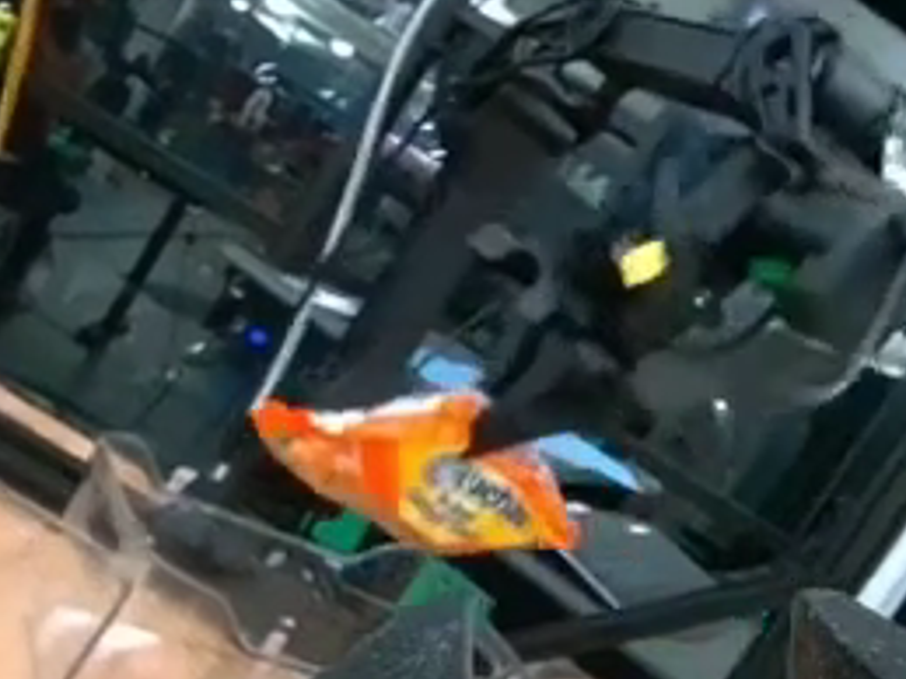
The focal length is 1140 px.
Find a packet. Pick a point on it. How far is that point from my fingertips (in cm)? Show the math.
Where the fingertips would meet: at (625, 632), depth ≈ 11.0 cm
Packet: at (459, 505), depth ≈ 56.2 cm
Forward = object depth − fingertip depth = 56.2 − 11.0 = 45.2 cm
Right of the fingertips ≈ -4.0 cm
Down from the fingertips ≈ 1.6 cm
Distance = √(forward² + right² + down²) = √(45.2² + (-4.0)² + 1.6²) = 45.4 cm
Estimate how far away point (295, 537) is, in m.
0.78
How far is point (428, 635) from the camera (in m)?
0.09
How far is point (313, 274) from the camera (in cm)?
129.7
